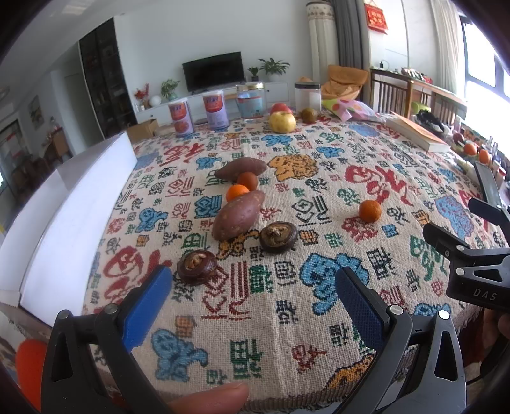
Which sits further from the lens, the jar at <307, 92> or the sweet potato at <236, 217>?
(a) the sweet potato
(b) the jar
b

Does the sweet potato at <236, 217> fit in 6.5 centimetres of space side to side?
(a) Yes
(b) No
a

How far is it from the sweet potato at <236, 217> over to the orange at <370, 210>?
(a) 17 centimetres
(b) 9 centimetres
a

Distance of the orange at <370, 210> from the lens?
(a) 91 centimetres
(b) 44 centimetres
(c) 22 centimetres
c

